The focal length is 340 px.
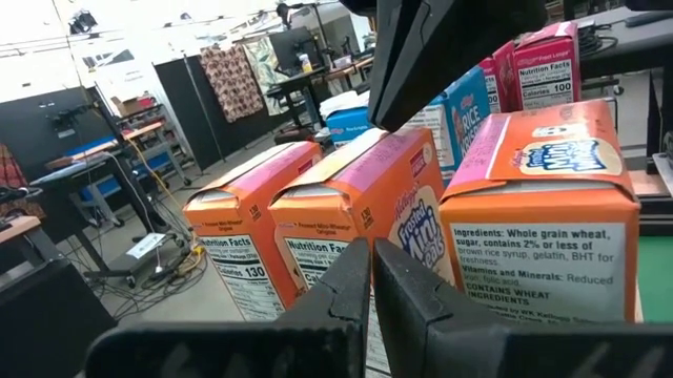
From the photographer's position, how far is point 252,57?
544.9 cm

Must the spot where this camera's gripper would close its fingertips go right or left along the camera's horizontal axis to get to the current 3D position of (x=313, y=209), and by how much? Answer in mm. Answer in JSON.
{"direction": "left", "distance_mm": 19}

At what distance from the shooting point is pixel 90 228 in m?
3.695

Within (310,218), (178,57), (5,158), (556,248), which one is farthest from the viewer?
(178,57)

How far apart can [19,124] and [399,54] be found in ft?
10.188

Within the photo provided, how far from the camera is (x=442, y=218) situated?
9.1 cm

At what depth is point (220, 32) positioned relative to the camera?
209.66 inches

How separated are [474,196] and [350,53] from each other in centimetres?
497.7

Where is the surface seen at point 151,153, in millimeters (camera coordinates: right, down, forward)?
(-2408, -495, 4344)

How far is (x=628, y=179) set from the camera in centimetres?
7.4

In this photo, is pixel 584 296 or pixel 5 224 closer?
pixel 584 296

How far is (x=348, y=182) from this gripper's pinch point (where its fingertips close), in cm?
2.7

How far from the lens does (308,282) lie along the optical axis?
0.144m

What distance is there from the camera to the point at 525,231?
0.080 meters

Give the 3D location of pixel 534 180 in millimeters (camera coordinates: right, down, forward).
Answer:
(47, -3, 81)

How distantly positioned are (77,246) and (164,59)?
3112 mm

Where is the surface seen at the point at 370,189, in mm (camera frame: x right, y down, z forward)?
(11, -1, 123)

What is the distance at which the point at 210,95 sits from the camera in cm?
507.2

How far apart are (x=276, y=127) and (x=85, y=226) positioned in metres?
3.203

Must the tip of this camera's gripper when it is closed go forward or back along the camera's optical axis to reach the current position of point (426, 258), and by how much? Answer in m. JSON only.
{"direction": "forward", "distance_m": 0.043}

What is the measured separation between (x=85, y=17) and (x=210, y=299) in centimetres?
447.5

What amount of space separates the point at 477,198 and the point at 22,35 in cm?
573.3

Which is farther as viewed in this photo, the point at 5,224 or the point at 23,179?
the point at 23,179

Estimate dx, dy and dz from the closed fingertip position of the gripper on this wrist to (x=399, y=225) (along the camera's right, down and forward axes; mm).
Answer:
(13, -6, 25)

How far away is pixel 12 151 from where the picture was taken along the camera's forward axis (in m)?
2.288

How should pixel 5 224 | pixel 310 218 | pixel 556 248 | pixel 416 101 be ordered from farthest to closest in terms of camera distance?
pixel 5 224
pixel 416 101
pixel 310 218
pixel 556 248

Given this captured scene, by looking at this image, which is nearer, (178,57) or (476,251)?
(476,251)
